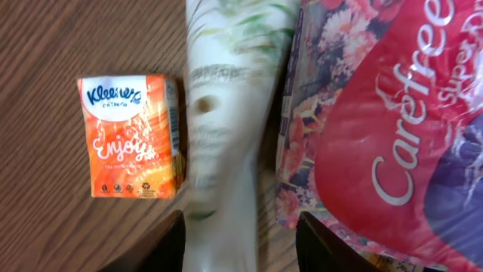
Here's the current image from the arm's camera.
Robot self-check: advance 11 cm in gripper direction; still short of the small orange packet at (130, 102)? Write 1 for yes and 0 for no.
0
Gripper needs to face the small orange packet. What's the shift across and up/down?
Left by 6.2 cm, then up by 3.1 cm
